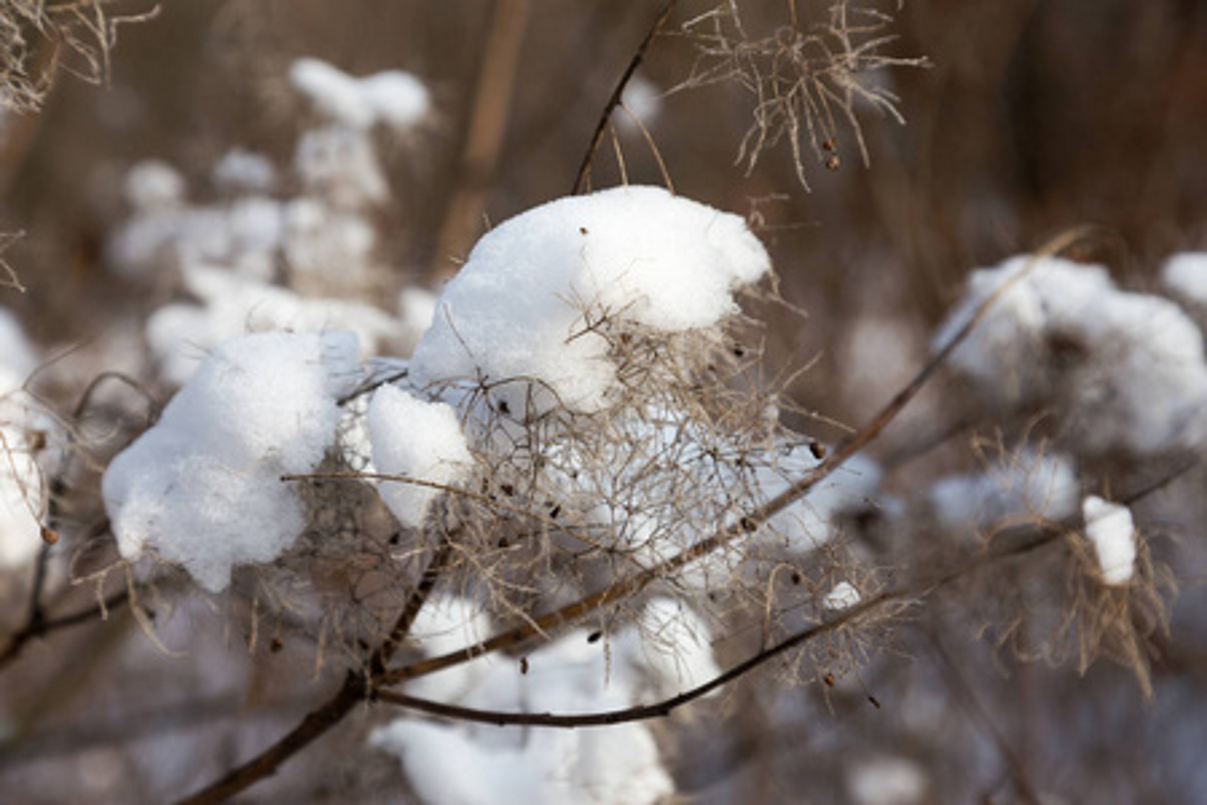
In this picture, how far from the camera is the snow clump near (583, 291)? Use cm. About 38.1 cm.
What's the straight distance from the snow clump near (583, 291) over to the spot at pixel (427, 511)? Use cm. About 5.7 cm.
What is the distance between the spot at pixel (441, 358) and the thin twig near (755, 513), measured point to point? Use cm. About 7.4 cm.
